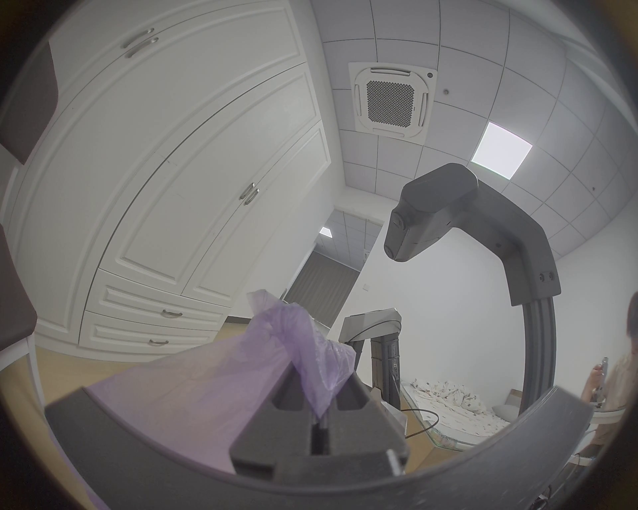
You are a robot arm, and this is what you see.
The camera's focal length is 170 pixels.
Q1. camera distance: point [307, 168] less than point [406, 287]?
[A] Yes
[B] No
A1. [A]

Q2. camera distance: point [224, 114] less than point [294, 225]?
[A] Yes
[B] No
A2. [A]

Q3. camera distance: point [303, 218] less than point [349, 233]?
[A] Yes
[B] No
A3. [A]

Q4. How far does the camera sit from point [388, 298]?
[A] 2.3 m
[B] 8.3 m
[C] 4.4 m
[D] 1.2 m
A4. [A]

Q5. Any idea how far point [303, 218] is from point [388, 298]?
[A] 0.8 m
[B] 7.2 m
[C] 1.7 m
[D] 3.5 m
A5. [C]

